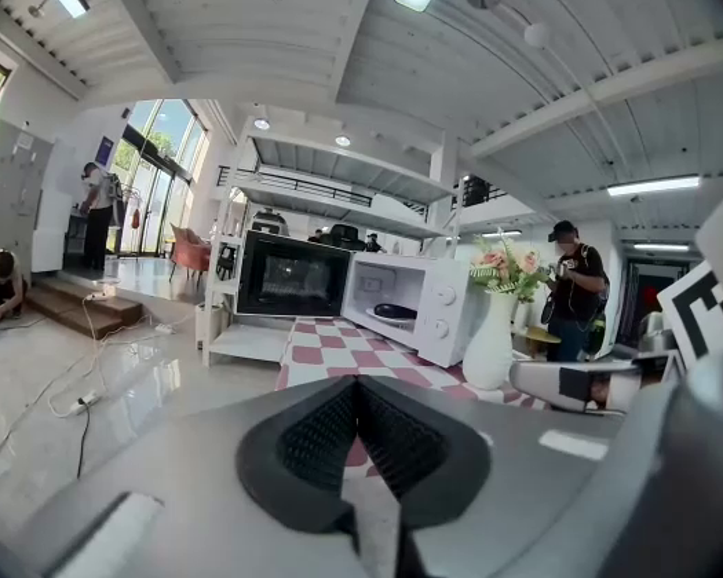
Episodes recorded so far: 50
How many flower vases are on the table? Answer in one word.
One

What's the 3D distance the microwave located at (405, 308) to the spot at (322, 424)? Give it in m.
About 0.580 m.

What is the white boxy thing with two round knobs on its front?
It is a microwave.

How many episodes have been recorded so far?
50 episodes

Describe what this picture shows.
A gripper's view of a table with a checked cloth, an open white microwave and a vase of flowers, in a bright, high-ceilinged room with a few people around.

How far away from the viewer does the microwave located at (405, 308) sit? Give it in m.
About 0.634 m.

